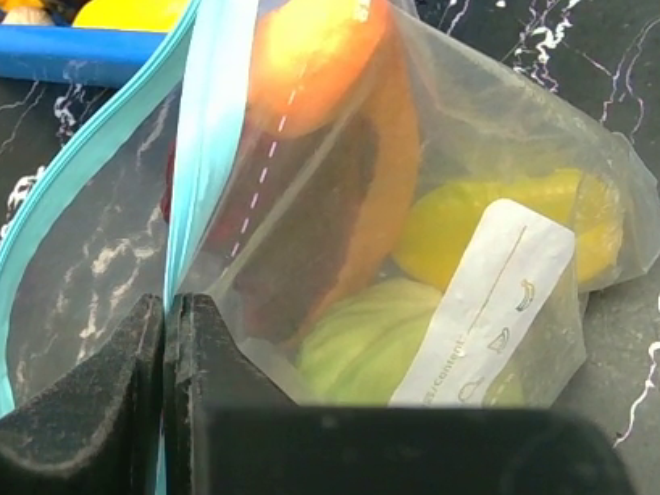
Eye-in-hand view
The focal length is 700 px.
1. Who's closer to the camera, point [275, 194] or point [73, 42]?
point [275, 194]
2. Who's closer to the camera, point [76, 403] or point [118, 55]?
point [76, 403]
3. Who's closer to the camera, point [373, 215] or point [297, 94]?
point [297, 94]
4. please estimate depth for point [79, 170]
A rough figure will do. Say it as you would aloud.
nineteen centimetres
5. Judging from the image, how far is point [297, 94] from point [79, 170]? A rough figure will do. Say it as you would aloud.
seven centimetres
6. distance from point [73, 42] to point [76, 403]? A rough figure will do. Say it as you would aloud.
thirty centimetres
